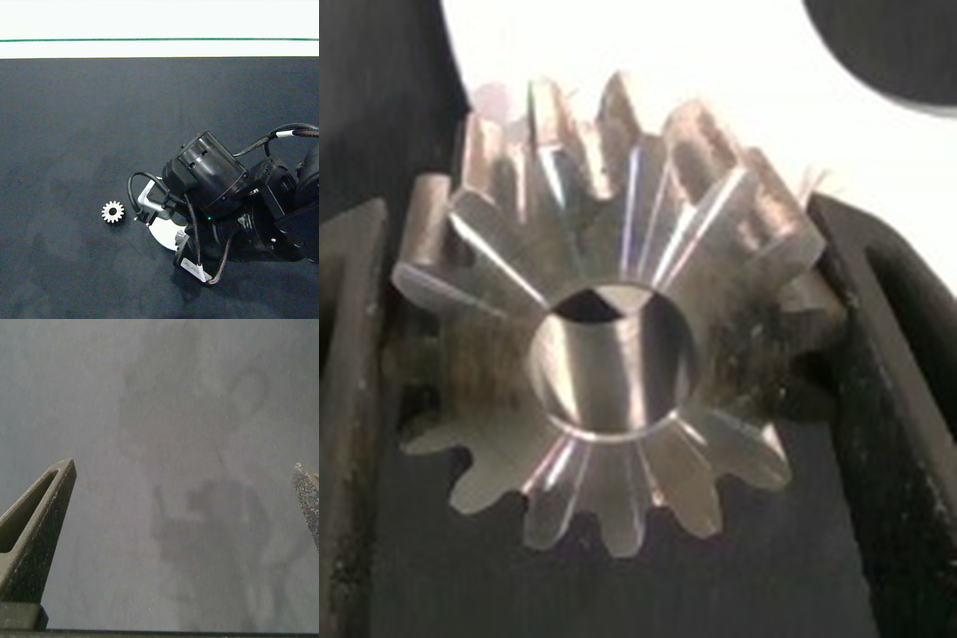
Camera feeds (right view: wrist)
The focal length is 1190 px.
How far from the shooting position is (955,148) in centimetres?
16.0

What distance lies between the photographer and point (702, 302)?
4.17 inches

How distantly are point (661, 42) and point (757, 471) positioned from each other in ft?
0.211

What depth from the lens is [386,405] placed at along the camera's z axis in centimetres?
11.1

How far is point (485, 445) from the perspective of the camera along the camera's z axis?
0.359 feet

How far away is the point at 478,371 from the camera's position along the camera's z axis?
0.107 m

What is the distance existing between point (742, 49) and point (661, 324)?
0.187 feet

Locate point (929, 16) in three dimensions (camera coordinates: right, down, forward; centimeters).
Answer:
(3.7, -3.9, 15.9)

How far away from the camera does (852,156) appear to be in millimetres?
160

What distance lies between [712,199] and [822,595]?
10.8 cm

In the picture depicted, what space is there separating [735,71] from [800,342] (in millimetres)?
58

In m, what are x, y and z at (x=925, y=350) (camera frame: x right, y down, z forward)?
(0.023, 0.003, 0.103)

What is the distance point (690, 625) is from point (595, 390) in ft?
0.316

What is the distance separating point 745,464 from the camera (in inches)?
4.41

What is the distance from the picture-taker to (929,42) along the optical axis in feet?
0.525

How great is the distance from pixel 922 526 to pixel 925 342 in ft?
0.061

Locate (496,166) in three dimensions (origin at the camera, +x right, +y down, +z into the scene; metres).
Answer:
(-0.013, -0.014, 0.108)

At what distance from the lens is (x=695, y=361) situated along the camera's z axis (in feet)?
0.354
